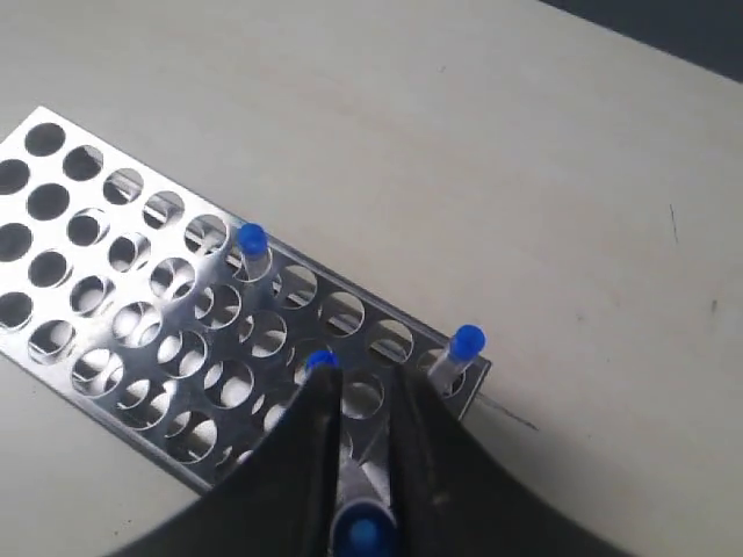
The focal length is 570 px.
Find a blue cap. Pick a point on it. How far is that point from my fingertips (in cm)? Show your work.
Where the fingertips would meet: pixel (367, 406), depth: about 12.0 cm
Blue cap: pixel (468, 341), depth: about 21.9 cm
Forward = object depth - fingertip depth = 21.9 - 12.0 = 9.9 cm
Right of the fingertips: about 3.8 cm
Down from the fingertips: about 0.1 cm
Total distance = sqrt(forward^2 + right^2 + down^2) = sqrt(9.9^2 + 3.8^2 + 0.1^2) = 10.6 cm
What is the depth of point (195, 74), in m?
0.42
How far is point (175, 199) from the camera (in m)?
0.29
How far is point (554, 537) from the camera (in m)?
0.06
